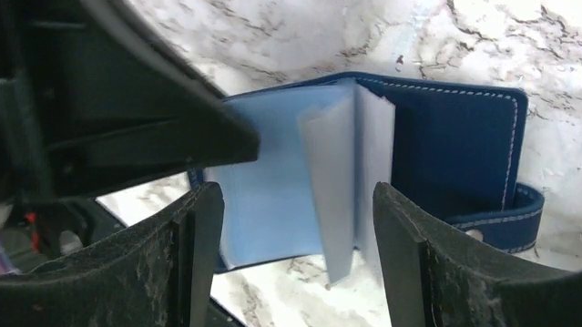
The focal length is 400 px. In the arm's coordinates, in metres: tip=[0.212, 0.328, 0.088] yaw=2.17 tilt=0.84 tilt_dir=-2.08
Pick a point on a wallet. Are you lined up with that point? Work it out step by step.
Wallet: at (360, 129)
Spot straight below the gripper: (330, 173)
Gap right in the picture ≈ 0.009 m
Gap up in the picture ≈ 0.018 m
Picture right, in the arm's axes = (cos(yaw), sin(yaw)) = (cos(2.17), sin(2.17)) = (-0.564, 0.826)
Picture up, in the arm's axes = (-sin(yaw), cos(yaw)) = (-0.826, -0.564)
Move = gap right × picture right + gap up × picture up = 0.009 × (-0.564, 0.826) + 0.018 × (-0.826, -0.564) = (-0.020, -0.003) m
Target = tip + move = (0.212, 0.328) + (-0.020, -0.003) = (0.192, 0.325) m
Length of the move = √((-0.020)² + (-0.003)²) = 0.02022 m
Lined up (within 0.02 m)? 0.02022 ≥ 0.02, so no
